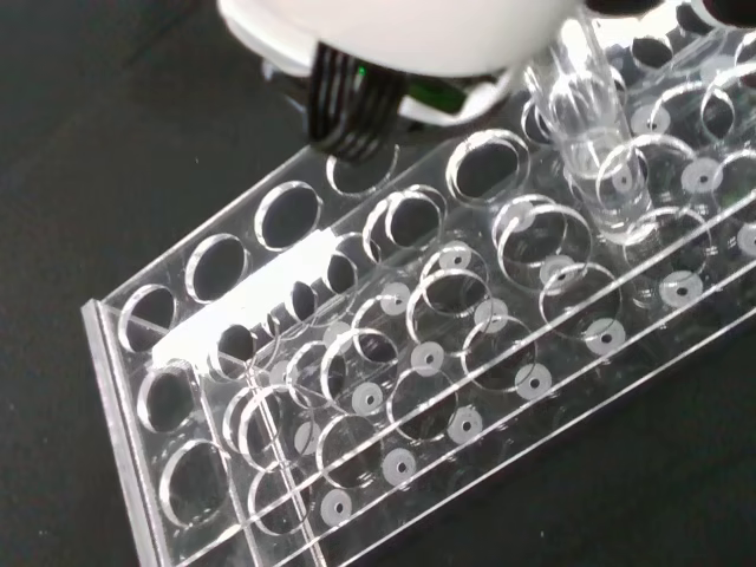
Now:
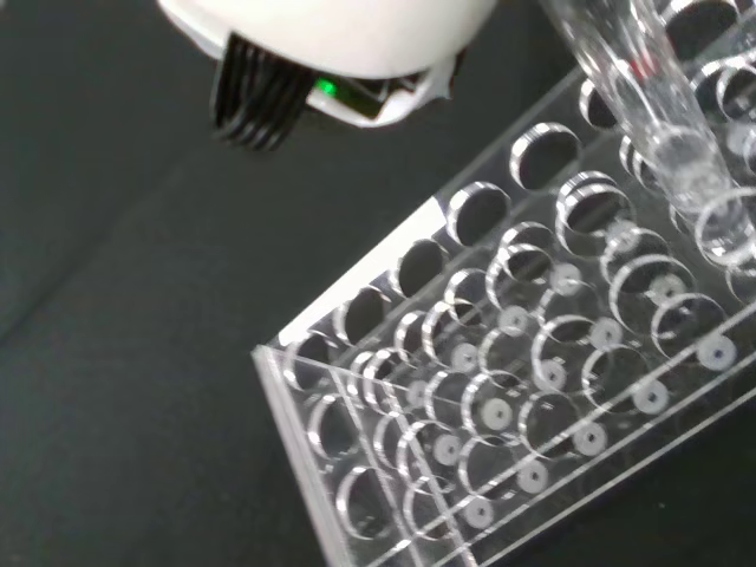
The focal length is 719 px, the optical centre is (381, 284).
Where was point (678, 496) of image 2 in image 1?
[553, 494]
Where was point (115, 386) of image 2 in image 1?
out of view
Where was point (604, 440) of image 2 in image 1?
[479, 426]
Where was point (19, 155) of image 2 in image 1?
out of view
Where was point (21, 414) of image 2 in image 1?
out of view
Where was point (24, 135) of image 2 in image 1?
out of view
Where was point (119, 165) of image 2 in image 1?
out of view
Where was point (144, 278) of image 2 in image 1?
out of view
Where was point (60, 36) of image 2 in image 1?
out of view
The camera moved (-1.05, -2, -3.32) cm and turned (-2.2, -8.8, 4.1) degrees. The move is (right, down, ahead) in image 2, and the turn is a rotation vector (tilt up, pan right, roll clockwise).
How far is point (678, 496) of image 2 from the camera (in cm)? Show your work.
In image 1: (553, 494)
Lens distortion: small
Corrected for the turn = (553, 494) rotated by (2.2, 8.8, -4.1) degrees = (687, 457)
Parallax in y = 457 - 496 = -39 px
Pixels from centre = 457 - 284 = 173 px
Depth = (focal length × move down - pixels from centre × move ahead) / parallax = (719 × (-2) - 173 × (-3.32)) / (-39) = (-1438 - (-574.36)) / (-39) = -863.64 / (-39) = 22.1 cm
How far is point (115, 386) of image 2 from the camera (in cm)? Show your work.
In image 1: out of view, so can't triangulate
Estimated depth ≈ 40.4 cm
